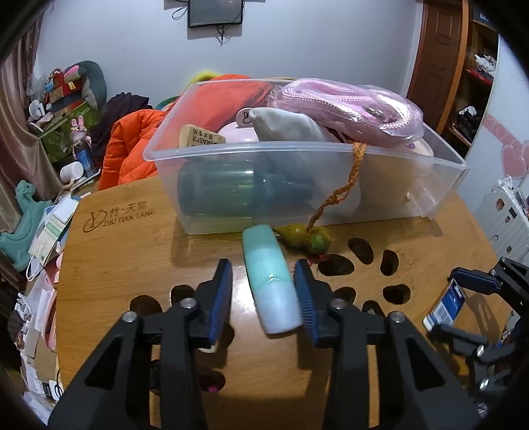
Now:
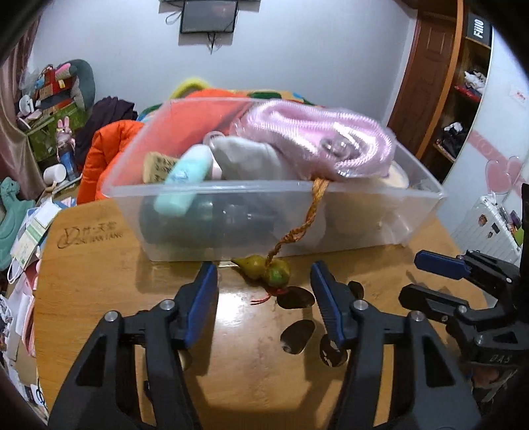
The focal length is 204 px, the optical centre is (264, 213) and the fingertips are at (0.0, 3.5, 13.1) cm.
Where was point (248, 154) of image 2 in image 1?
[287, 123]
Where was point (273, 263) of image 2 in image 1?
[315, 228]
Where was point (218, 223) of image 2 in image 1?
[258, 191]
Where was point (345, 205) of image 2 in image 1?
[376, 175]
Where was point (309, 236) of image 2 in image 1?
[347, 203]
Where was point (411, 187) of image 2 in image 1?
[437, 157]
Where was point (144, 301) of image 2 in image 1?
[180, 276]
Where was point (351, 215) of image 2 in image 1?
[382, 185]
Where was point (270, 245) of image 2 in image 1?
[309, 214]
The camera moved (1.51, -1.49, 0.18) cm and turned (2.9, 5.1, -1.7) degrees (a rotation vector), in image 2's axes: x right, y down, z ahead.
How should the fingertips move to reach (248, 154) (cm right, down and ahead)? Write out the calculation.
Match in image 1: (287, 123)
Lens distortion: too large to triangulate
Depth ≈ 12.3 cm
Right of the camera = (x − centre x) × depth ÷ focal length = (248 − 264) × 12.3 ÷ 204 = -1.0 cm
Down from the camera = (y − centre y) × depth ÷ focal length = (154 − 213) × 12.3 ÷ 204 = -3.6 cm
Offset = (right, down, depth) − fingertips = (-1.0, -3.6, 12.3) − (0.0, 3.5, 13.1) = (-1.0, -7.1, -0.8) cm
Is that point where the fingertips would close? no
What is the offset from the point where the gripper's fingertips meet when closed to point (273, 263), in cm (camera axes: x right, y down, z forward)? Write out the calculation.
Match in image 1: (315, 228)
Lens distortion: small
Corrected for the turn = (315, 228) rotated by (-2.9, -5.1, 1.7) degrees = (296, 239)
Parallax in y = 239 − 263 = -24 px
Pixels from centre = 239 − 213 = 26 px
Depth = (focal length × move down − pixels from centre × move ahead) ÷ parallax = (204 × (-1.49) − 26 × 0.18) ÷ (-24) = (-303.96 − 4.68) ÷ (-24) = -308.64 ÷ (-24) = 12.9 cm
Right of the camera = (x − centre x) × depth ÷ focal length = (273 − 264) × 12.9 ÷ 204 = 0.6 cm
Down from the camera = (y − centre y) × depth ÷ focal length = (263 − 213) × 12.9 ÷ 204 = 3.2 cm
Offset = (right, down, depth) − fingertips = (0.6, 3.2, 12.9) − (0.0, 3.5, 13.1) = (0.6, -0.3, -0.2) cm
Is that point where the fingertips would close? yes
